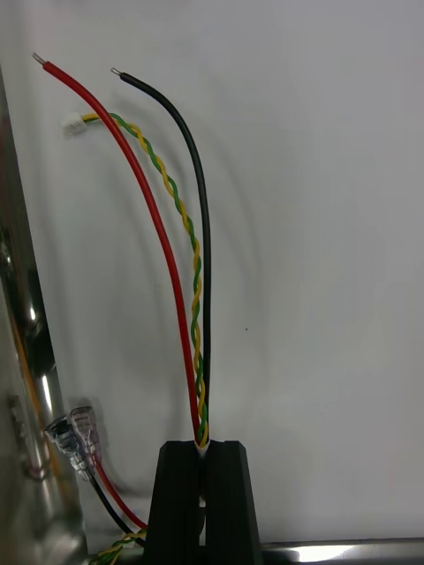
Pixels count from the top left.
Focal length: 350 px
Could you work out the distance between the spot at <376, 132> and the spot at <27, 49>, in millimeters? I get 95 millimeters.
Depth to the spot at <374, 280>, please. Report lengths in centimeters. Roughly 10.9 centimeters.
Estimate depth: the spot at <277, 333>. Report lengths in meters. Approximately 0.114 meters.
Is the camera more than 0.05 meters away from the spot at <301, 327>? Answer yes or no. yes
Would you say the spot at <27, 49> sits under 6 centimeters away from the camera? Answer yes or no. no
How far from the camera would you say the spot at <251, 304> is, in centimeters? That's 11.1 centimeters.
